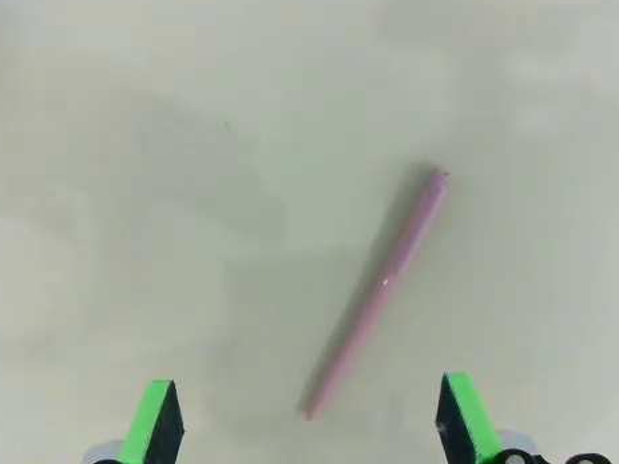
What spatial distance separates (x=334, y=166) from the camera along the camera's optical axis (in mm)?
200

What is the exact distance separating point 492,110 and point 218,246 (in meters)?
0.132

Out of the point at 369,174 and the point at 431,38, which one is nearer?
the point at 431,38

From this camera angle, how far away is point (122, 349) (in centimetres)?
23.7

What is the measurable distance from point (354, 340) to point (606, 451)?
0.635ft

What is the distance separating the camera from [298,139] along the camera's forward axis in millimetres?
196

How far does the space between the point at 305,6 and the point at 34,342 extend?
8.87 inches

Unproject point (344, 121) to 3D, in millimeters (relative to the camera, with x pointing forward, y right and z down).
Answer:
(193, 14, -45)

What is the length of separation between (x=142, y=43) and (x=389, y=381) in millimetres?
196

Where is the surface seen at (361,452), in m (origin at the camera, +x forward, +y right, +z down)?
(0.252, 0.030, 0.123)

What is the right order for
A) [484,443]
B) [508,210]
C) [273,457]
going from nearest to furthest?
[484,443] < [508,210] < [273,457]

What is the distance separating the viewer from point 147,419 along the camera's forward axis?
11.6cm

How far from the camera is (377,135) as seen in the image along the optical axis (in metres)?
0.194

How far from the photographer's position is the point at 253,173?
20.2cm

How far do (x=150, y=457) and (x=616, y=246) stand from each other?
0.712 feet

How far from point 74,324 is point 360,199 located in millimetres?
161

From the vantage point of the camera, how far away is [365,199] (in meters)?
0.203

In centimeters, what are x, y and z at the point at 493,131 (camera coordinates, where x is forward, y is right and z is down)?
(19.0, 7.7, -4.2)

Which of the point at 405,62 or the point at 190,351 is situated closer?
the point at 405,62

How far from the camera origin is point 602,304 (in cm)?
21.3

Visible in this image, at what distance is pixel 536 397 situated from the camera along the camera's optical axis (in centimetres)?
23.4

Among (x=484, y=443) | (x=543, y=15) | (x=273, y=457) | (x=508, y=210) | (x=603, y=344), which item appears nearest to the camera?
(x=484, y=443)

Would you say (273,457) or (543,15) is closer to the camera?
(543,15)
